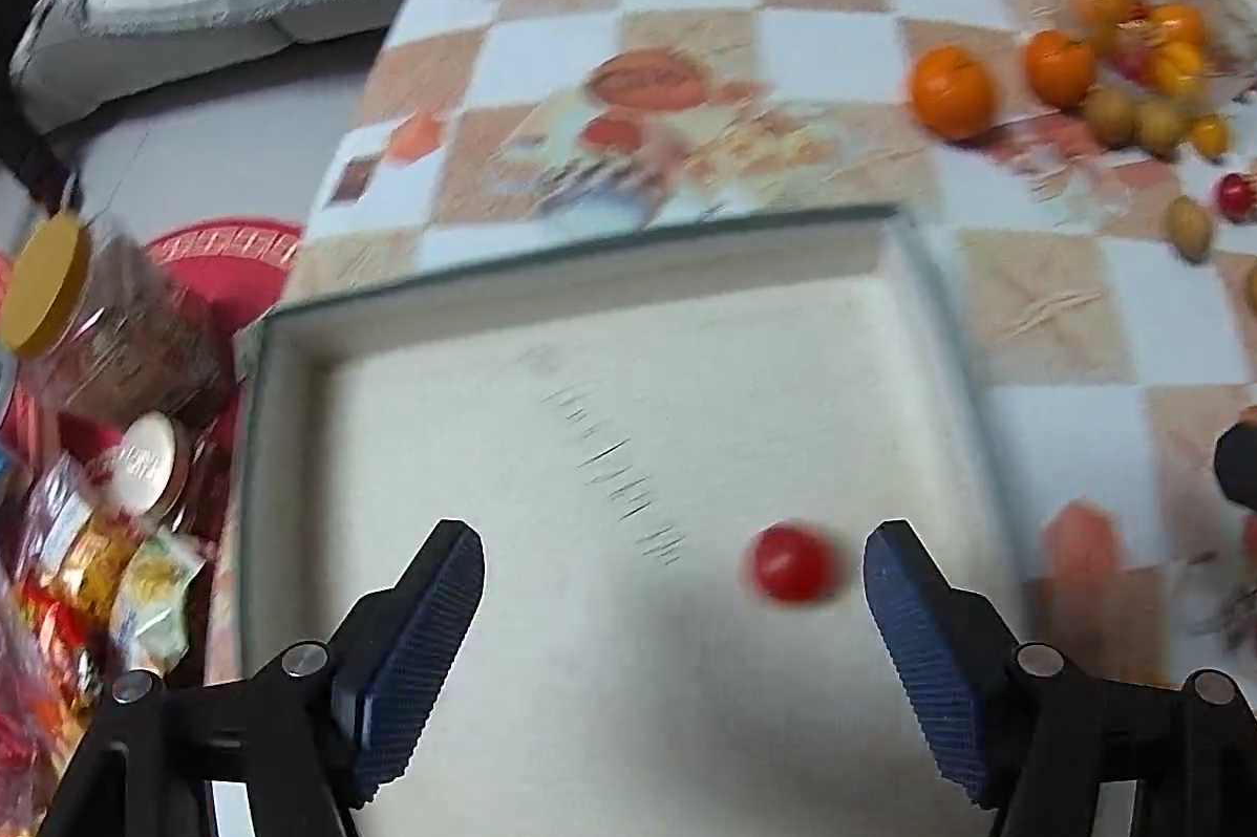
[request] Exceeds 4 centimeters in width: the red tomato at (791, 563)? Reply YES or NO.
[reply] NO
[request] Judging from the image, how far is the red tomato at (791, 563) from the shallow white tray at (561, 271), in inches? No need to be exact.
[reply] roughly 4 inches
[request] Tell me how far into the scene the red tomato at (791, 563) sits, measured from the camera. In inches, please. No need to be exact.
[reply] Estimated at 6 inches.
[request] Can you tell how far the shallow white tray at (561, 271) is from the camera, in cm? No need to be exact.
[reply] It's 19 centimeters away.
